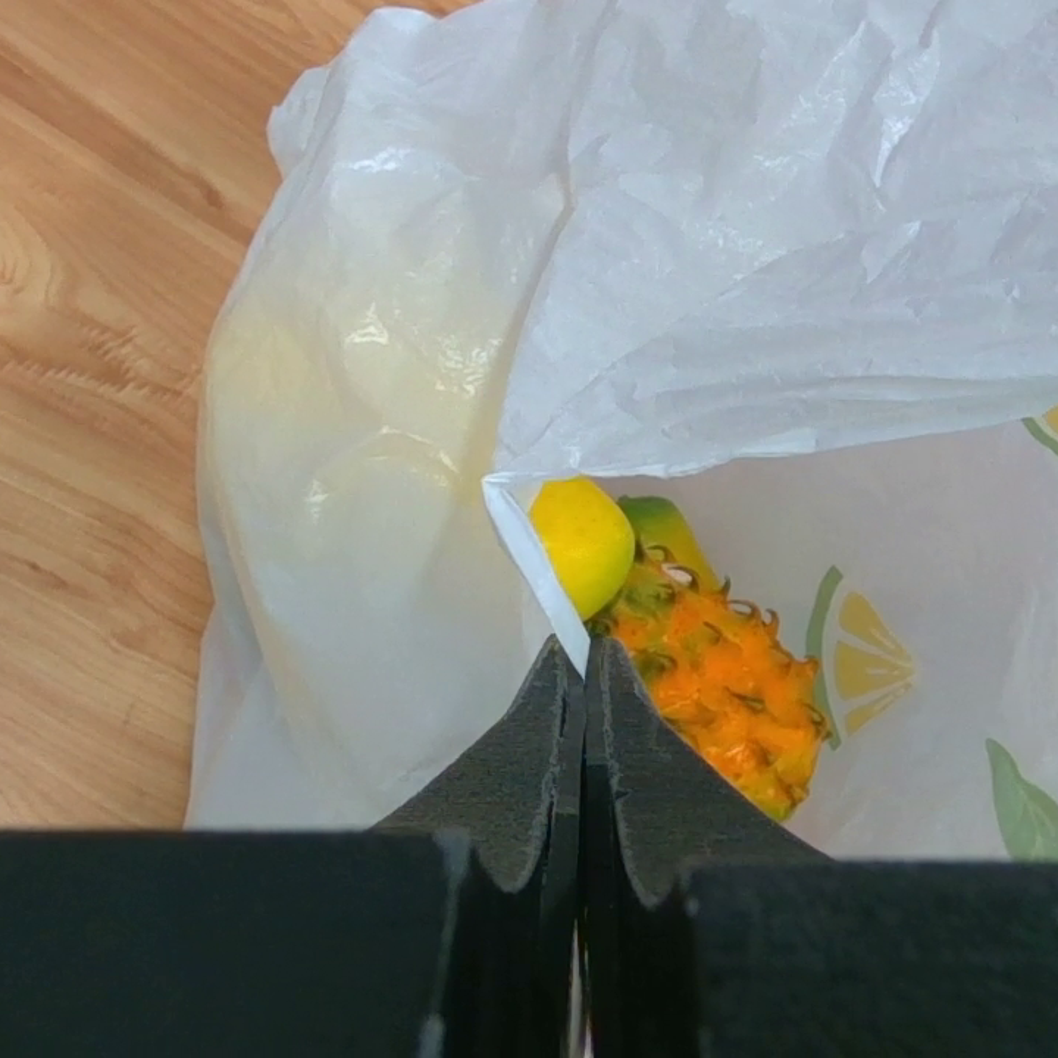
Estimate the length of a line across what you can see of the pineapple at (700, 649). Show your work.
Real span ≈ 7.8 cm
Opposite edges: (626, 579), (816, 760)
Apparent span = √((816 - 626)² + (760 - 579)²) = 262 px
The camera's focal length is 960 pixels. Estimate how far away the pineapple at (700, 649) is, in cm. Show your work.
Distance from the camera = focal length × real span / apparent span = 960 × 7.8 / 262 = 28.6 cm
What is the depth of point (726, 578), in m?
0.294
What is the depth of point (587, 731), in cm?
10.6
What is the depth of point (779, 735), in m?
0.284
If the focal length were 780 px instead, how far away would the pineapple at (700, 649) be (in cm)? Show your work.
Distance from the camera = focal length × real span / apparent span = 780 × 7.8 / 262 = 23.2 cm
